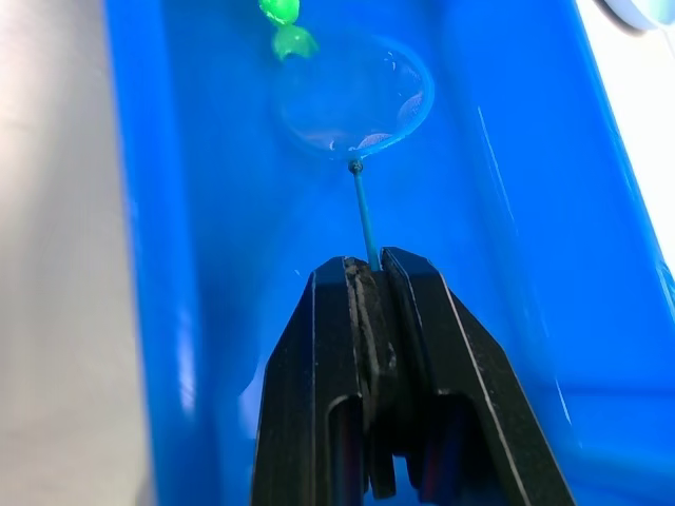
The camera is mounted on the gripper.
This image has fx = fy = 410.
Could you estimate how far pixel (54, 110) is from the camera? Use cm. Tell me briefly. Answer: 14.1 cm from the camera.
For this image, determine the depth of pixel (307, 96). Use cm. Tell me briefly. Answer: Depth: 17.1 cm.
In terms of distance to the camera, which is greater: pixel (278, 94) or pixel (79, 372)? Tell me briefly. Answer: That's pixel (278, 94).
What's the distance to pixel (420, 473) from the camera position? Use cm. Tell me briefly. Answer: Approximately 6.3 cm.
